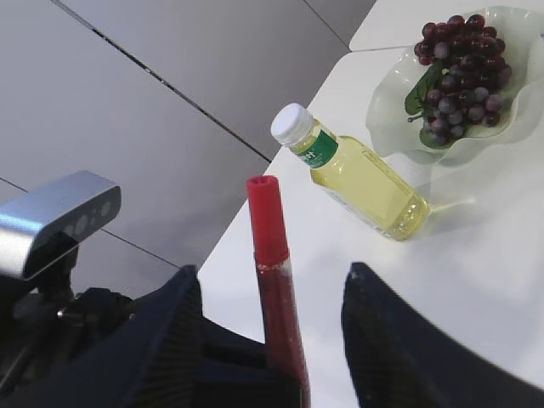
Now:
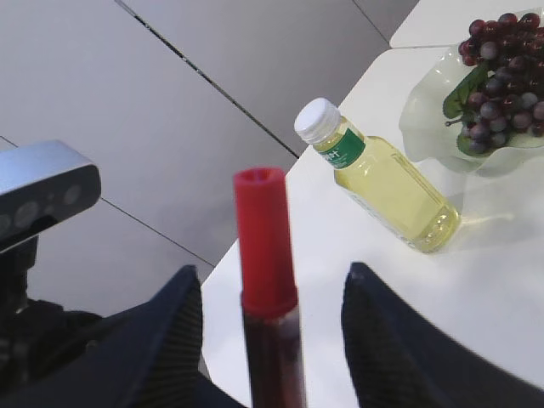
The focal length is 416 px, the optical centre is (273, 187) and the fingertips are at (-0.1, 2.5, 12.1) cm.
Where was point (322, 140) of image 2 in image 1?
[298, 143]
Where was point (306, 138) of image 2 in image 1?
[283, 141]
